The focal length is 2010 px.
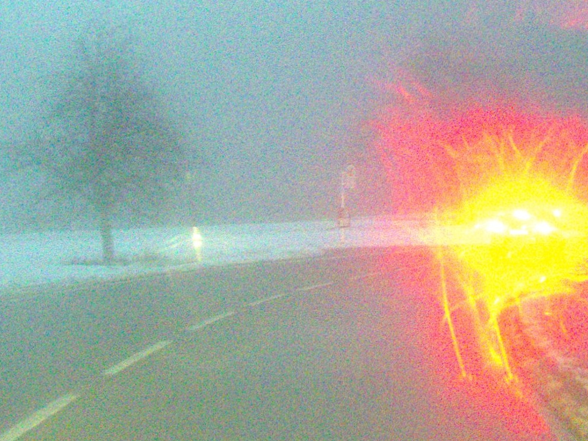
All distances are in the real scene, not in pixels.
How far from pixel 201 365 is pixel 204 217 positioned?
30471 millimetres

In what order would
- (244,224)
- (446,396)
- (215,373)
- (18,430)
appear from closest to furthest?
1. (18,430)
2. (446,396)
3. (215,373)
4. (244,224)

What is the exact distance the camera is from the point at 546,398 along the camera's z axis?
16.3 m

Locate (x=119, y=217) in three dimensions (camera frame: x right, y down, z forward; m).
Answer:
(-5.20, -0.09, 59.95)

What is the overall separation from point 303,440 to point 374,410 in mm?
2108

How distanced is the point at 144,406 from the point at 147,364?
128 inches

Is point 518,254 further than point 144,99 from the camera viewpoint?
No

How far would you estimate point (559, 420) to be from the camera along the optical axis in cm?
1444

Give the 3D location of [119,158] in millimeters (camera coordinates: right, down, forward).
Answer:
(-5062, -1793, 58350)

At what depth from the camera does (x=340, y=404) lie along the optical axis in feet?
49.8

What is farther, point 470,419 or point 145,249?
point 145,249

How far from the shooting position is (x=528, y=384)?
1744cm

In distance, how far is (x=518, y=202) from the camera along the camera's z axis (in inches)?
2161

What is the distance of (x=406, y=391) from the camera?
53.9 ft

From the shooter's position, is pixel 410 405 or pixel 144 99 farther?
pixel 144 99

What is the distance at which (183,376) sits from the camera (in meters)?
17.1

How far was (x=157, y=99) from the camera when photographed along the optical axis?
59.1 m

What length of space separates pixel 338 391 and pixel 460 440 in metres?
3.14

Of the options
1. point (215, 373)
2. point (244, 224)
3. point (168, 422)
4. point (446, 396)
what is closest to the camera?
point (168, 422)

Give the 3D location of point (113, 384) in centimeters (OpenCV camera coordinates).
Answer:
(-147, 132, 1631)

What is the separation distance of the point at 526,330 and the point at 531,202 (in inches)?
1190

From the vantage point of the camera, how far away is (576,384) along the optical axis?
16852 millimetres

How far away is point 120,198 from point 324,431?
154 ft
